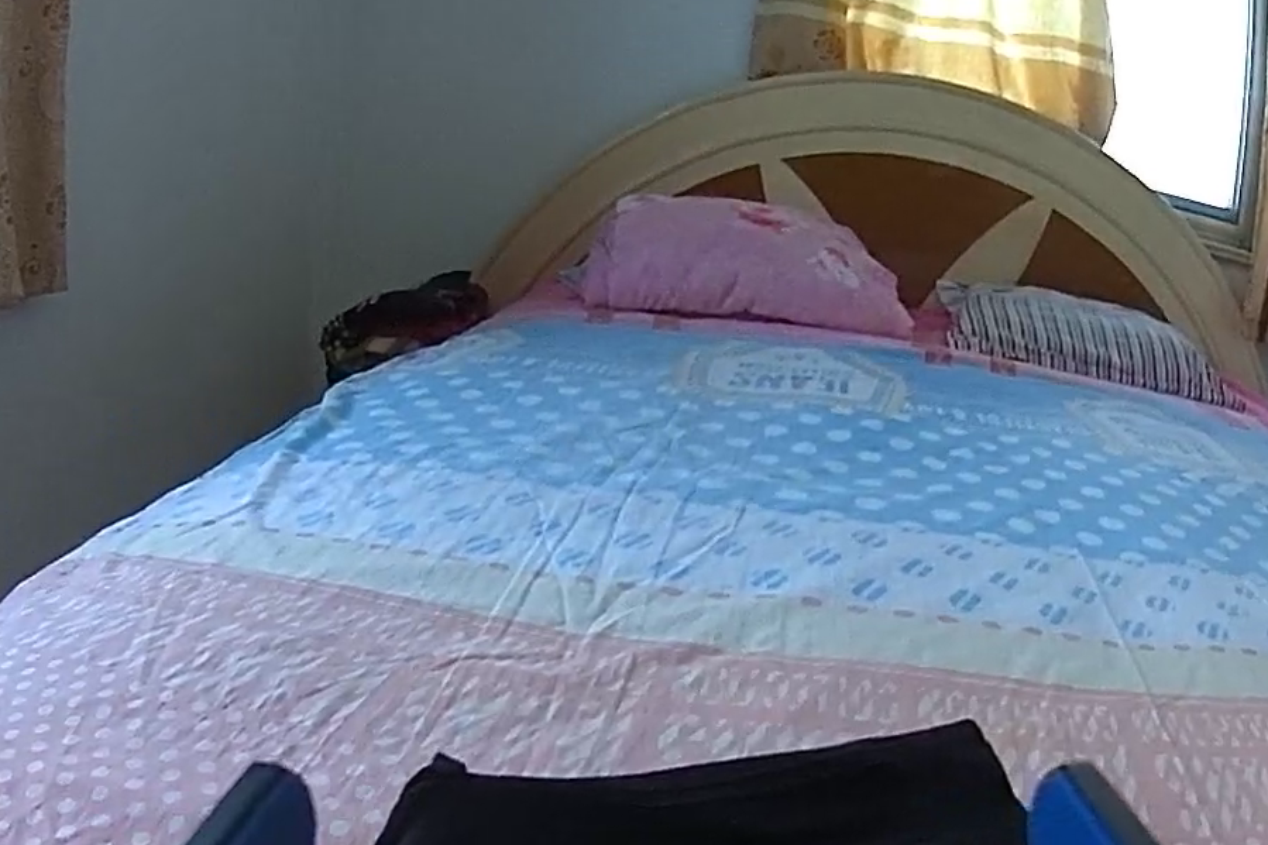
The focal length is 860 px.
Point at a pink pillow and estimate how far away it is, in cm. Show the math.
Location: (718, 258)
Edges: (593, 246), (892, 276)
Apparent size = √((892 - 593)² + (276 - 246)²) = 301 px
Actual size ≈ 57.0 cm
Depth = focal length · actual size / apparent size = 860 · 57.0 / 301 = 162.9 cm
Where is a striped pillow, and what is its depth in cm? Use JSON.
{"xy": [1040, 327], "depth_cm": 158.0}
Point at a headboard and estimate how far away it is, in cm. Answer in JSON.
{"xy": [954, 182], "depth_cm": 177.2}
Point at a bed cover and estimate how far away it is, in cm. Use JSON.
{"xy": [553, 545], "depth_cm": 65.9}
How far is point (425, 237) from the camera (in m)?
2.06
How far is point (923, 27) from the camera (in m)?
1.69
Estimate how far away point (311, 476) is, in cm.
74.4
